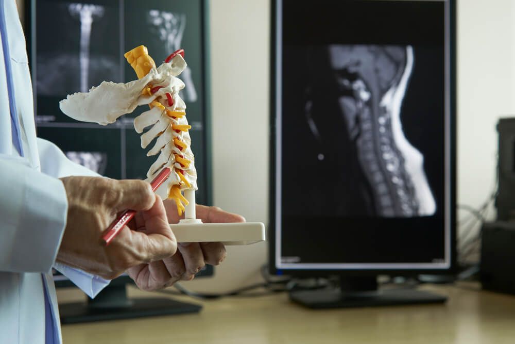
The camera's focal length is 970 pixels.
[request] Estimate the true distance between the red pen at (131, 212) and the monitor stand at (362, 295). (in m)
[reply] 0.75 meters
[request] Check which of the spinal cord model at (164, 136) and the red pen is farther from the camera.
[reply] The spinal cord model
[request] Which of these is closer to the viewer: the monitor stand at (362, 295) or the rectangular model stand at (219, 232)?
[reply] The rectangular model stand
